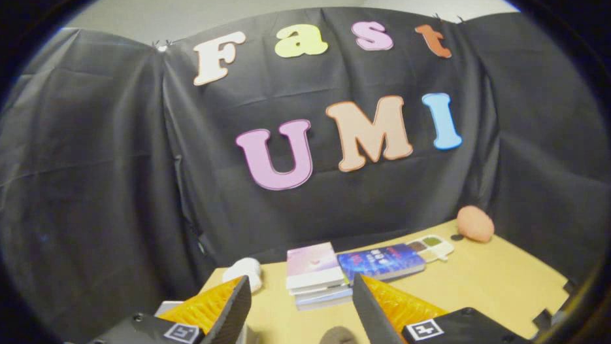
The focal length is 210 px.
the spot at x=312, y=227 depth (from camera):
91.4 cm.
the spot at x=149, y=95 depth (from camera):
72.3 cm.
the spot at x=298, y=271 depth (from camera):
55.6 cm.
